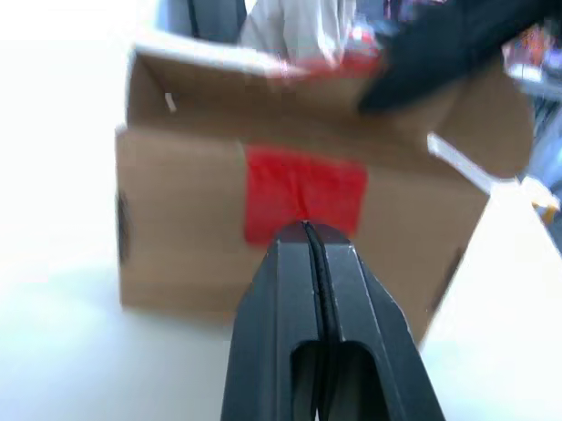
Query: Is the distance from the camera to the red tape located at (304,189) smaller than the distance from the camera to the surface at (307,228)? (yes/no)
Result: No
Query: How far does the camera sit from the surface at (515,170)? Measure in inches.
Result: I'd estimate 5.4 inches.
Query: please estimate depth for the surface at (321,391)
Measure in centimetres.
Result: The camera is 6.2 centimetres from the surface at (321,391).
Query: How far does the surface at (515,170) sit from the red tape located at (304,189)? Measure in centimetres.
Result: My estimate is 8.7 centimetres.
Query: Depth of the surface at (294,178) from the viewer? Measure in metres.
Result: About 0.112 metres.
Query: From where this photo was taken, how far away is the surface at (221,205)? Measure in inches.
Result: I'd estimate 4.6 inches.
